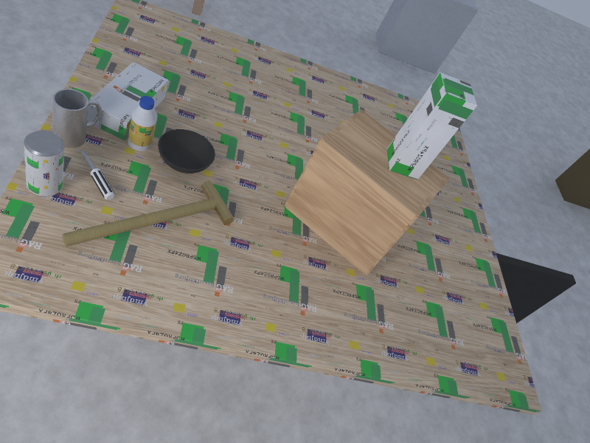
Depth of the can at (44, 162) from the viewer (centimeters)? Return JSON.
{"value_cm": 90}
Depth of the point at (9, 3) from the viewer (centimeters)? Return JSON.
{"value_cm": 225}
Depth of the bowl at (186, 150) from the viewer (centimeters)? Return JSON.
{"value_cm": 119}
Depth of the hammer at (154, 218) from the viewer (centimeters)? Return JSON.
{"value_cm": 101}
